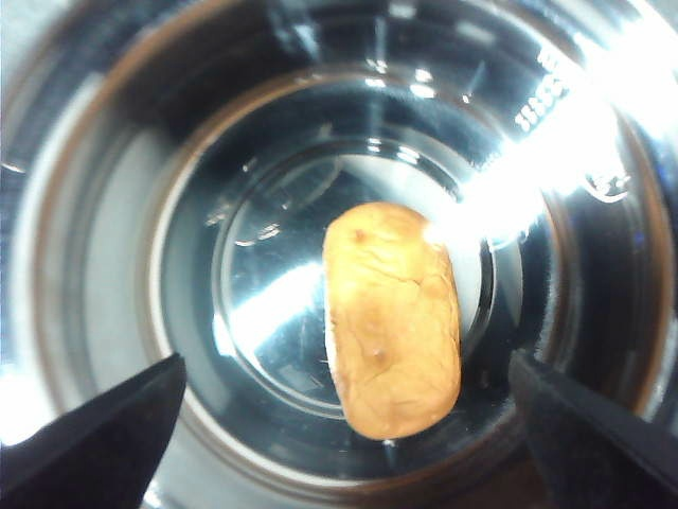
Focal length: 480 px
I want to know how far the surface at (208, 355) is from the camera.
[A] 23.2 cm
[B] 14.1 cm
A

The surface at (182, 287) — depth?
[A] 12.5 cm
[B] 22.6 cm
B

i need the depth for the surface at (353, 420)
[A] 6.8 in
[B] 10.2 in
A

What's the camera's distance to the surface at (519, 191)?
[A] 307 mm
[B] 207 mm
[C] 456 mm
B

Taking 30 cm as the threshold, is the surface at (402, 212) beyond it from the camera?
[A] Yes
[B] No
B

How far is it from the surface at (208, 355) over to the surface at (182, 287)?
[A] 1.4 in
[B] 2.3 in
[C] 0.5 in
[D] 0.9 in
A

